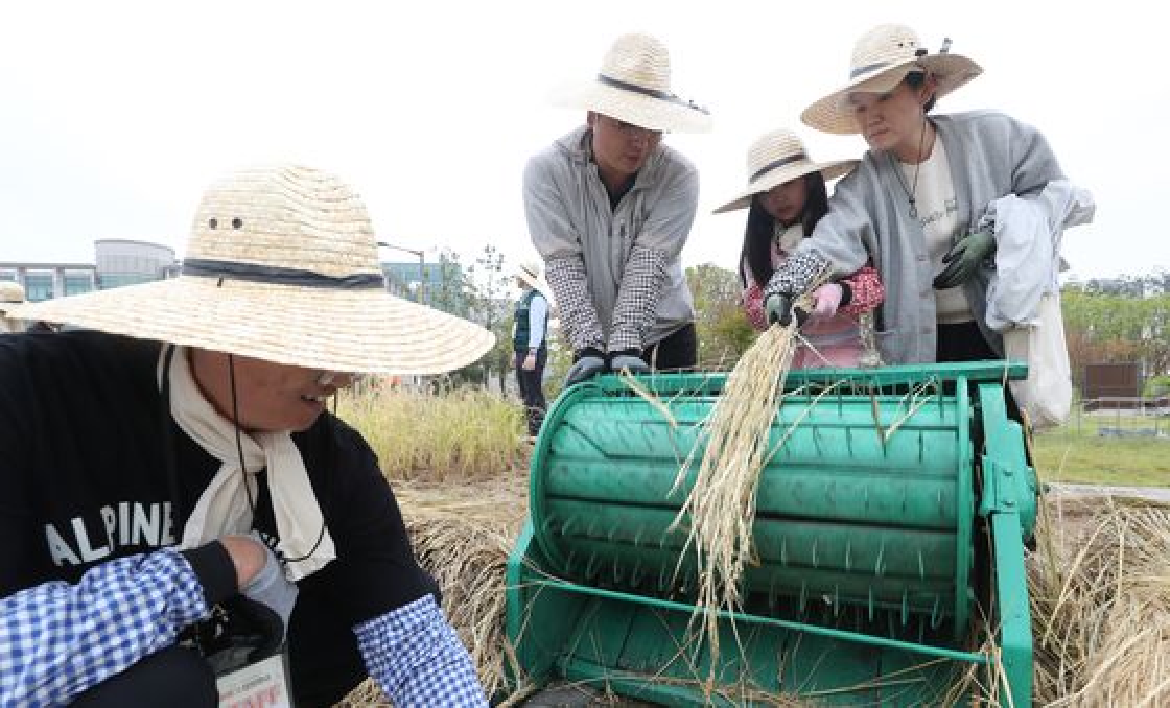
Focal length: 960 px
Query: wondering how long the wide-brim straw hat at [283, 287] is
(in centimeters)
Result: 40.5 cm.
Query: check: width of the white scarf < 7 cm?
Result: No.
